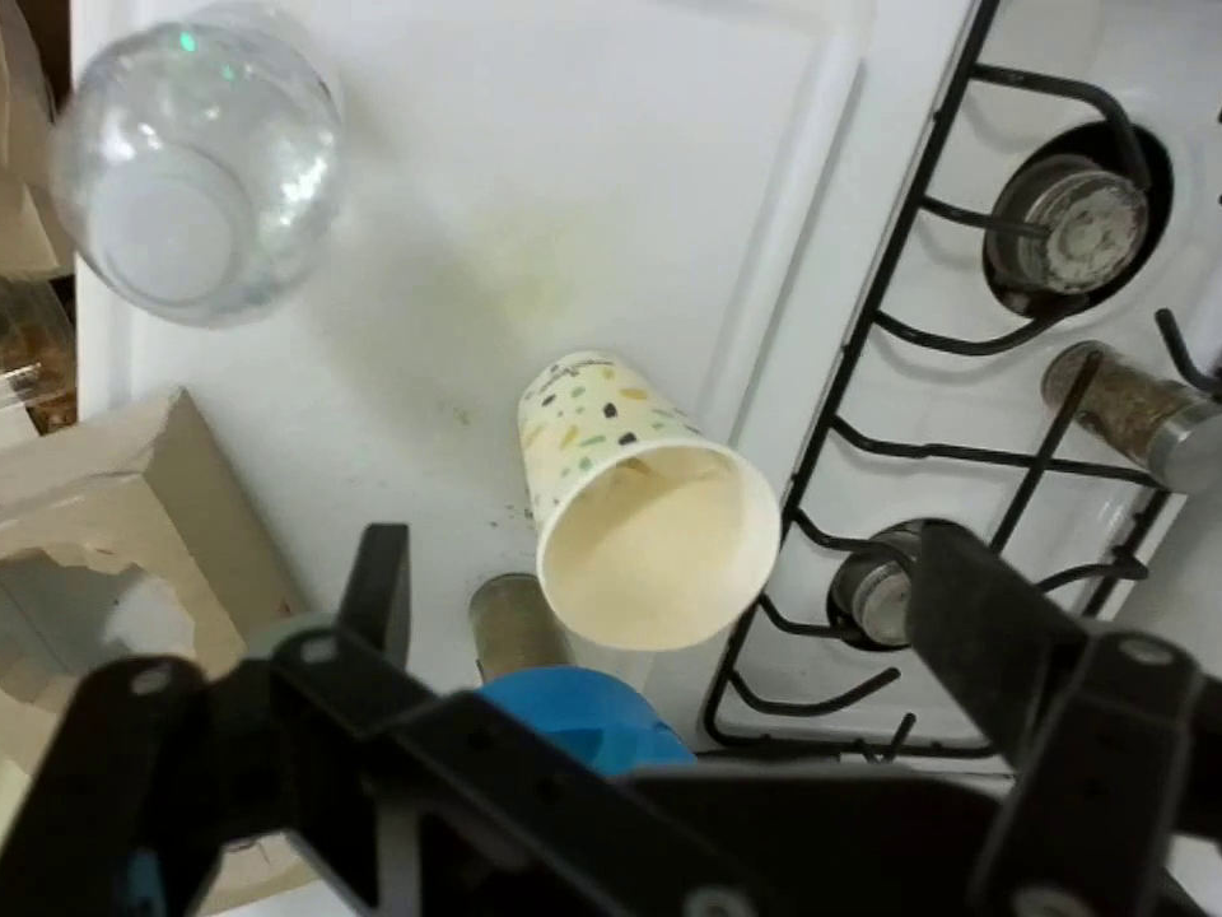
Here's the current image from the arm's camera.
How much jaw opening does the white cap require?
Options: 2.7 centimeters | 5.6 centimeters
2.7 centimeters
